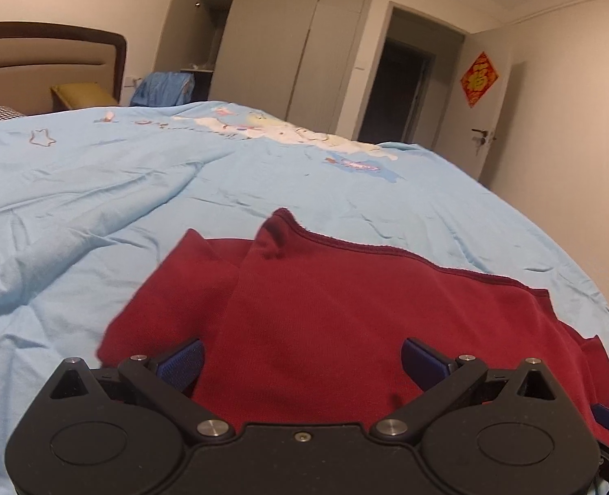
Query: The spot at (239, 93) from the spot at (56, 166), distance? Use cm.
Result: 261.0 cm
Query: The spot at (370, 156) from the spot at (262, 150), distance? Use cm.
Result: 49.8 cm
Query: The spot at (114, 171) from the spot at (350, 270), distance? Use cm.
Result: 33.7 cm
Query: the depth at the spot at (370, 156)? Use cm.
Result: I'd say 106.8 cm.
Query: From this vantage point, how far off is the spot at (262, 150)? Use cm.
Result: I'd estimate 72.1 cm.
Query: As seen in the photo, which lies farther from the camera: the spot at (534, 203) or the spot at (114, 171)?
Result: The spot at (534, 203) is more distant.
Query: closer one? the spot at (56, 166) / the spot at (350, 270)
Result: Should be the spot at (350, 270).
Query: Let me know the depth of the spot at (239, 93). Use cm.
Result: I'd estimate 258.1 cm.
